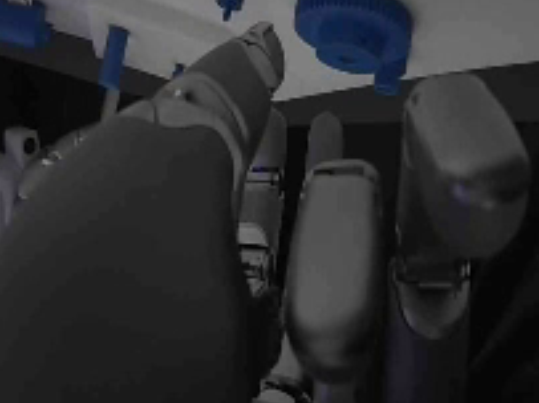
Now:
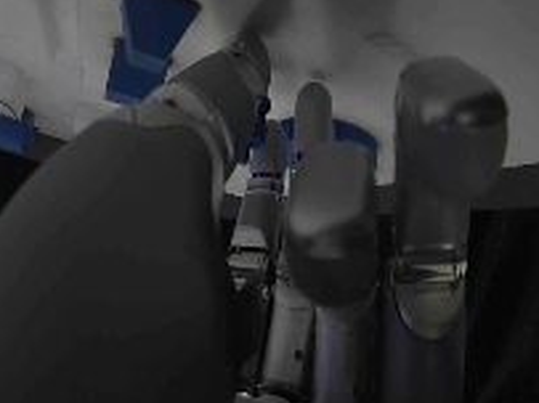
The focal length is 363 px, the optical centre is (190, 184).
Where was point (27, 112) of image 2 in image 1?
[38, 2]
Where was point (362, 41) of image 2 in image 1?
out of view
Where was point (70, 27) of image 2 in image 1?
out of view
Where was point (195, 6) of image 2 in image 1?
out of view
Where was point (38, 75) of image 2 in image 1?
out of view
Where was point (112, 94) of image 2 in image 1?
out of view
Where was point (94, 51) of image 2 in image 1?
out of view
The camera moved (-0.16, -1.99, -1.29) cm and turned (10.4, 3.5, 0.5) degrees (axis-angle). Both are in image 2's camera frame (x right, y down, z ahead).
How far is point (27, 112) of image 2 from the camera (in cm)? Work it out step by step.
Match in image 1: (38, 2)
Lens distortion: too large to triangulate
Depth ≈ 29.8 cm
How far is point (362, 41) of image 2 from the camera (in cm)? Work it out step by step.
Match in image 1: out of view, so can't triangulate
Depth ≈ 11.1 cm
